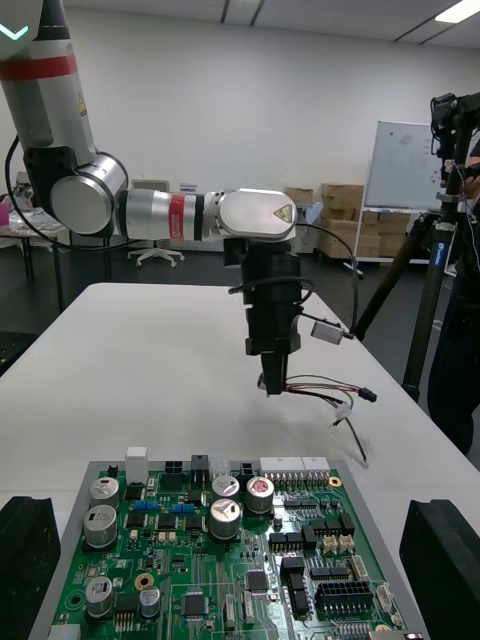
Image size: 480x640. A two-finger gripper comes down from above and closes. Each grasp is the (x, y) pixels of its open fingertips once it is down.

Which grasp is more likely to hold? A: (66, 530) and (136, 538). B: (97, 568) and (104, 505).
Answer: A

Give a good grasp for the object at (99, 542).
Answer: [[66, 530], [137, 536]]

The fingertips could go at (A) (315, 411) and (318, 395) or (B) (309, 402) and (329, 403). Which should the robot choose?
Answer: A

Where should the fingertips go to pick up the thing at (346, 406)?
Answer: [[298, 408], [308, 396]]

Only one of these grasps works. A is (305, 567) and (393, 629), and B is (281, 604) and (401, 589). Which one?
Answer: B

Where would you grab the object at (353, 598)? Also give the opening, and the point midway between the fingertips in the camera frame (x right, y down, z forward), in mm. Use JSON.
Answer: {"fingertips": [[334, 567], [353, 630]], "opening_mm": 31, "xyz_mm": [56, 143, 201]}

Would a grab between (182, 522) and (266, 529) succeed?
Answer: Yes

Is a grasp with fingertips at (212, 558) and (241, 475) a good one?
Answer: Yes

